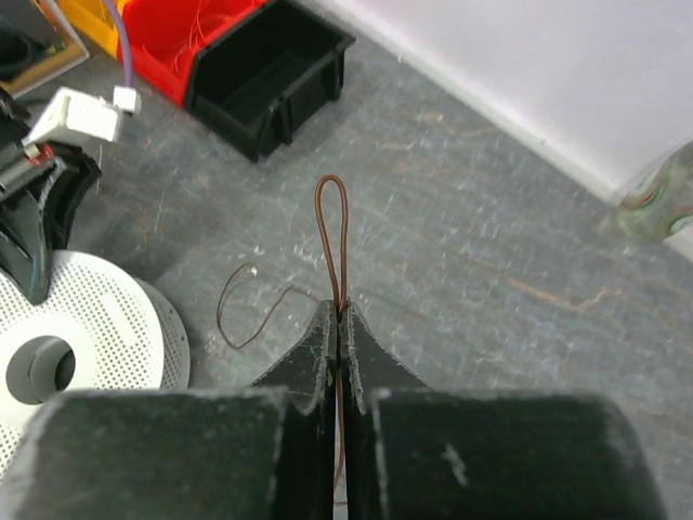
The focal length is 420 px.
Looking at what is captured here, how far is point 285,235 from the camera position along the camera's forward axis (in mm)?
472

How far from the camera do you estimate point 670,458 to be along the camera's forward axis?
396mm

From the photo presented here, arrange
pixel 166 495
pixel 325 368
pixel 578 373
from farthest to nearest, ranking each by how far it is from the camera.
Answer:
pixel 578 373
pixel 325 368
pixel 166 495

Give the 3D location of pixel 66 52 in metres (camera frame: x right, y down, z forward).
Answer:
(-0.362, -0.271, 0.544)

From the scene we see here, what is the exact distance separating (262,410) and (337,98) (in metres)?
0.553

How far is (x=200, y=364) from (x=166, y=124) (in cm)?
30.5

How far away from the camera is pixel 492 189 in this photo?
1.655 feet

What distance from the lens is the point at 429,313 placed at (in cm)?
44.3

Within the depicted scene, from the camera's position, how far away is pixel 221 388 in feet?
1.338

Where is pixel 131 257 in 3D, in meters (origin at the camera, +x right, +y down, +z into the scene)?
(-0.231, -0.004, 0.456)

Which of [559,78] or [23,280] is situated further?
[559,78]

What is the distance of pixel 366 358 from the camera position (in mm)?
95

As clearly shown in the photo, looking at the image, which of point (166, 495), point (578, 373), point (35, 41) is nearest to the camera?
point (166, 495)

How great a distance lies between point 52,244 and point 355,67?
42.0 centimetres

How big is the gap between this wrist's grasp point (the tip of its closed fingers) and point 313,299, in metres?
0.298

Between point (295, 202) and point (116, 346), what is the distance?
236 millimetres

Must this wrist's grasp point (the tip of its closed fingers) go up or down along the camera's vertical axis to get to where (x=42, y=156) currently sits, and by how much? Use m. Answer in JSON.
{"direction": "up", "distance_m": 0.098}

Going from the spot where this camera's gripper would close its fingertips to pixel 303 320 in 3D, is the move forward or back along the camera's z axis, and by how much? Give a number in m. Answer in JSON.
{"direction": "forward", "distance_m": 0.287}

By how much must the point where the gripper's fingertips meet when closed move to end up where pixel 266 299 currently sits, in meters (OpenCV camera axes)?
(-0.079, 0.022, 0.294)

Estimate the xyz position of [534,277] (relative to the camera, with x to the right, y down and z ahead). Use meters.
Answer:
(0.208, 0.019, 0.462)

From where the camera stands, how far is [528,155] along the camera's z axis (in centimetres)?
52.5

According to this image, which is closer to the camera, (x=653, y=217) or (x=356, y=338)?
(x=356, y=338)

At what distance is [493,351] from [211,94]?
0.438m

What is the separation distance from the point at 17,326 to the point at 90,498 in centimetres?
42.2

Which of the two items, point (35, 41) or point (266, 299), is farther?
point (266, 299)

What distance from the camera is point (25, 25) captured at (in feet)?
1.005

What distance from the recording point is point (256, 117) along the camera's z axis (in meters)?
0.531
